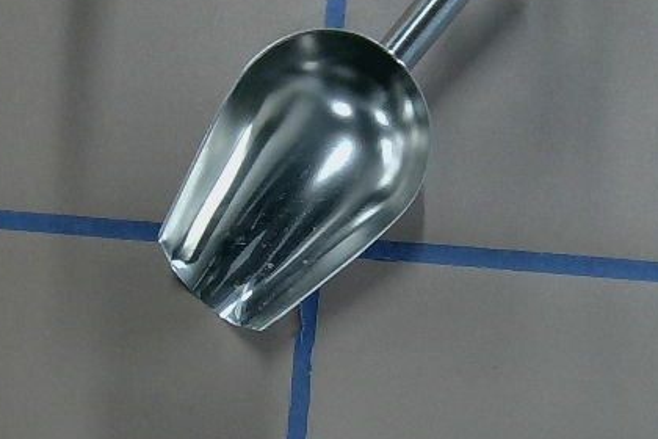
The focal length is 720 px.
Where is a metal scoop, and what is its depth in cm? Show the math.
Position in the image: (307, 165)
Edges: (257, 58), (427, 153)
Span in pixels = sqrt((427 - 257)^2 + (153 - 58)^2) = 195 px
Actual span: about 8.8 cm
Depth = focal length * actual span / span in pixels = 720 * 8.8 / 195 = 32.5 cm
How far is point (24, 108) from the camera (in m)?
0.38
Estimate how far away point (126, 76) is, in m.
0.37
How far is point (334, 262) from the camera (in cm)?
34.2
